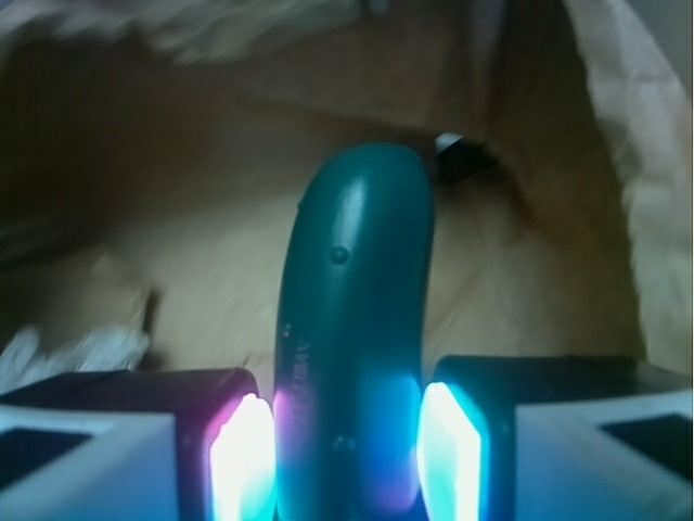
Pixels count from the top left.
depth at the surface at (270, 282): 16.1 cm
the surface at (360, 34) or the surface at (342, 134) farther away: the surface at (342, 134)
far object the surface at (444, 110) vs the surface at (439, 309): the surface at (439, 309)
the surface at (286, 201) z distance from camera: 17.2 cm
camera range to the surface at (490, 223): 16.1 cm
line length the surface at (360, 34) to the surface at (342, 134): 7.3 cm
